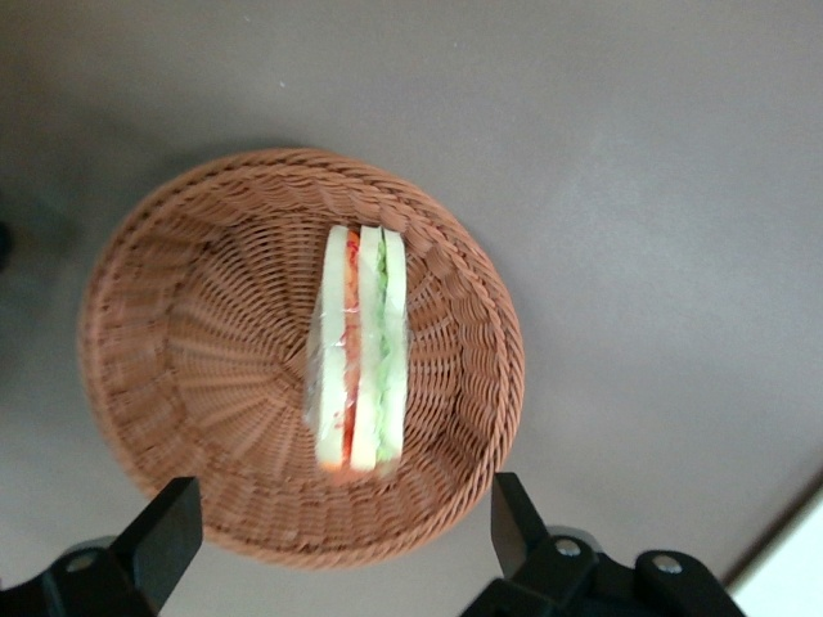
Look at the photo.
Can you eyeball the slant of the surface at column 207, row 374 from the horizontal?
6 deg

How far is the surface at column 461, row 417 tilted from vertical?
28 deg

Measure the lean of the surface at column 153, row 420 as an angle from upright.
30 deg

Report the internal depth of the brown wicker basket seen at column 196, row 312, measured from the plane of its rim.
4.3 centimetres

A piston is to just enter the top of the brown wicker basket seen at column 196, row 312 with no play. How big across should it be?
27.3 centimetres

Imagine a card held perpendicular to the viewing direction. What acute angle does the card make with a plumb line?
75 deg

